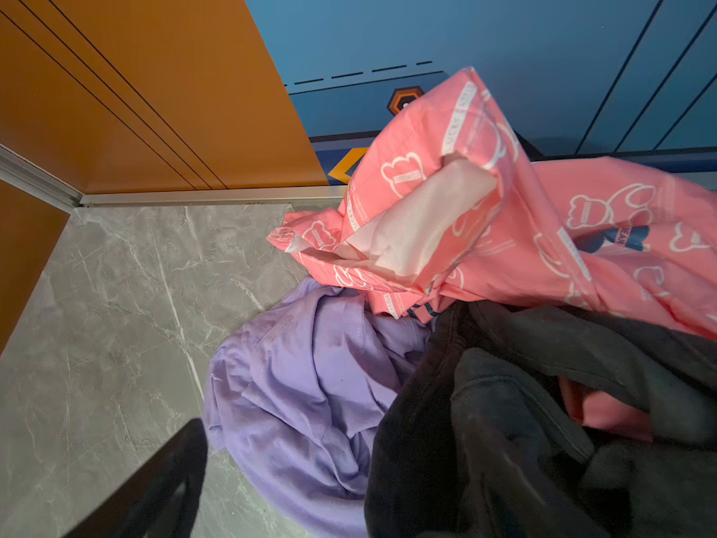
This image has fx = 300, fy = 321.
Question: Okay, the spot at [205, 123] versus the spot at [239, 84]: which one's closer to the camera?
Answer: The spot at [239, 84] is closest.

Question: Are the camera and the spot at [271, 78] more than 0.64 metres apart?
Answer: no

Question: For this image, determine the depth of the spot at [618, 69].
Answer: It's about 0.280 metres away.

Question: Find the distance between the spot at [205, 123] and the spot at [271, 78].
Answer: I'd say 0.139 metres.

